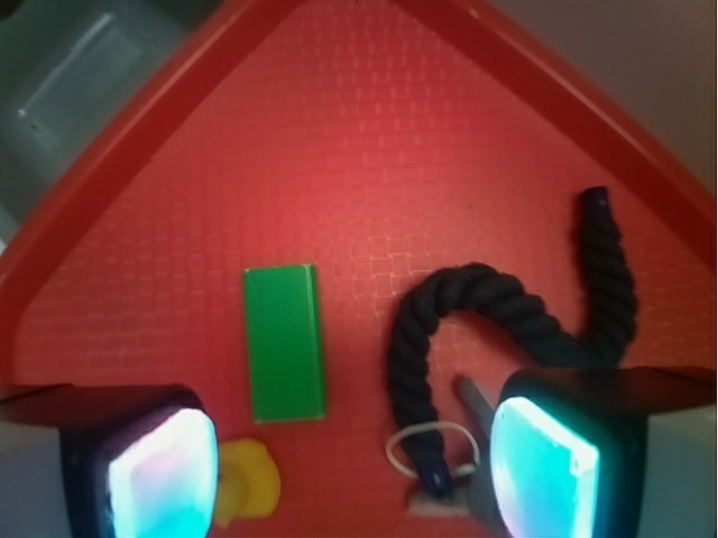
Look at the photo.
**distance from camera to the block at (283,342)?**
About 0.151 meters.

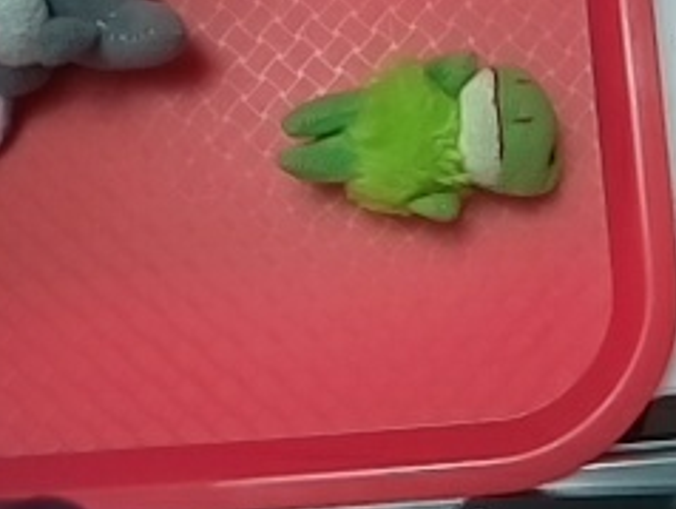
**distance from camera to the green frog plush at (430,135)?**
About 0.258 meters.

